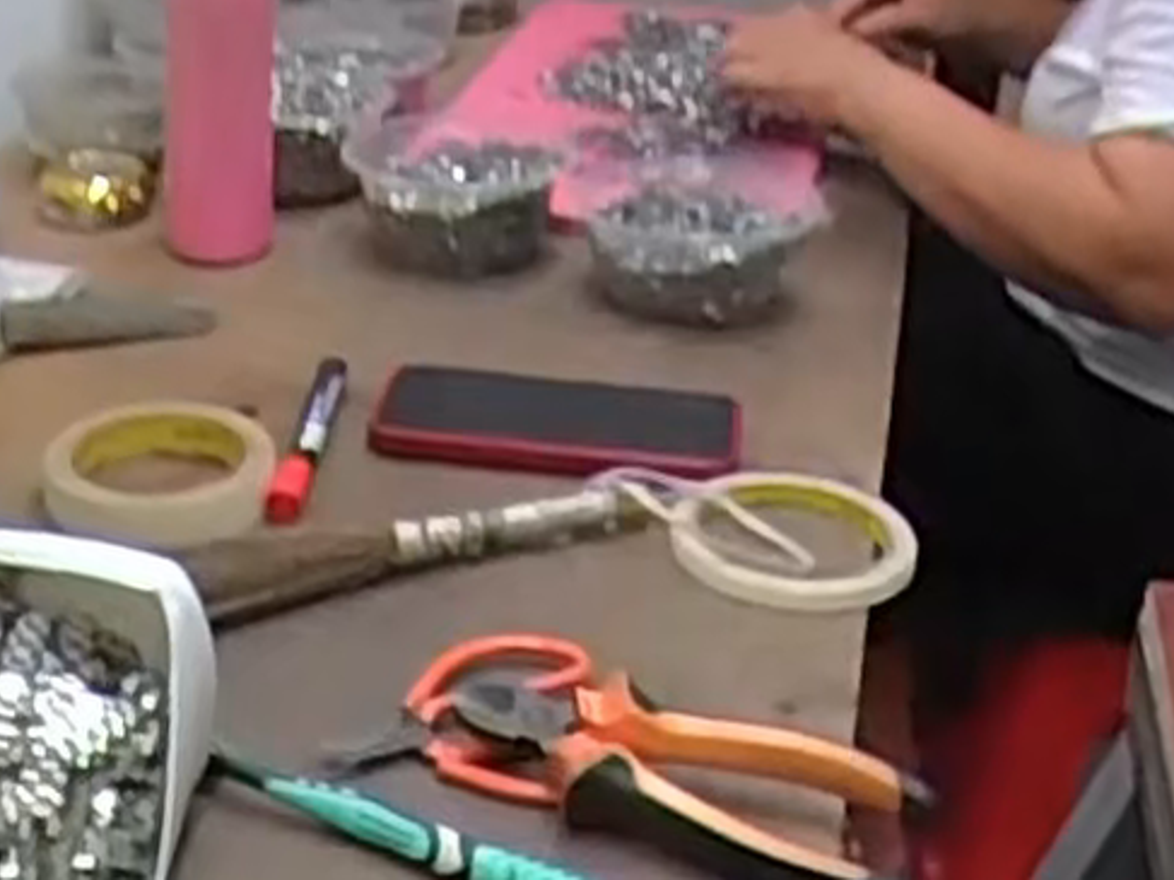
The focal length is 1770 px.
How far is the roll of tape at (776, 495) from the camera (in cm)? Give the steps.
Opposite edges: (665, 520), (917, 562)
True size ~ 10.6 cm
Apparent size = sqrt((917 - 665)**2 + (562 - 520)**2) = 255 px
Depth = focal length * true size / apparent size = 1770 * 10.6 / 255 = 73.6 cm
